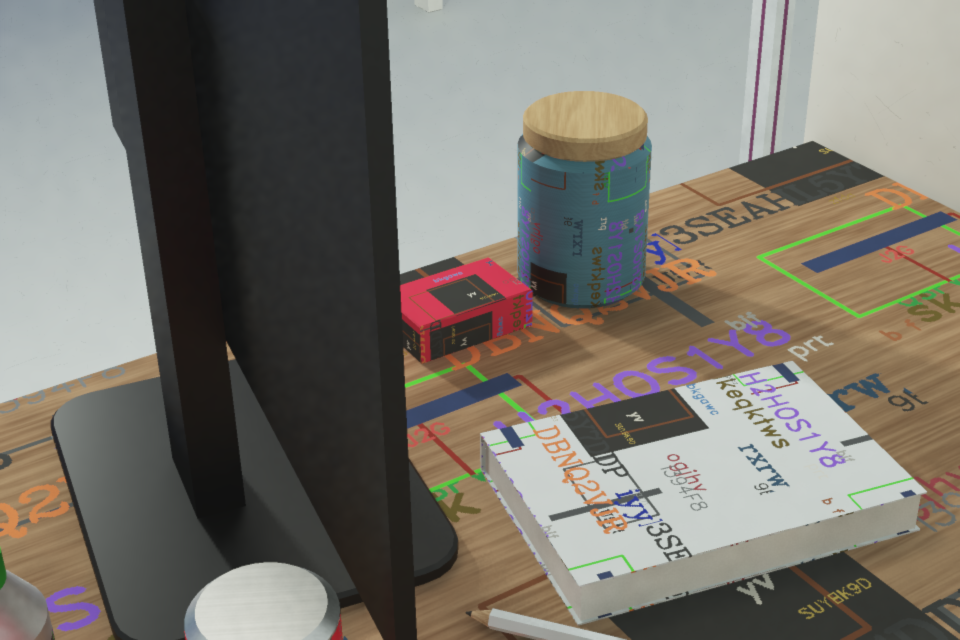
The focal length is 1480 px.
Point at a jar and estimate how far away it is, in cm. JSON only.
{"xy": [583, 198], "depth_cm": 88.2}
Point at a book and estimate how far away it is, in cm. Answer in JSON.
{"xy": [694, 489], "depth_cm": 73.3}
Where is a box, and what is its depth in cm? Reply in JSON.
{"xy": [462, 309], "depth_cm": 87.9}
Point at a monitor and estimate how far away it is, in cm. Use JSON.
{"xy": [292, 301], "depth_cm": 55.2}
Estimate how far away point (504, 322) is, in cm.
89.8
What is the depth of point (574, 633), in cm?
67.0
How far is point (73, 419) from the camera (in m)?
0.816
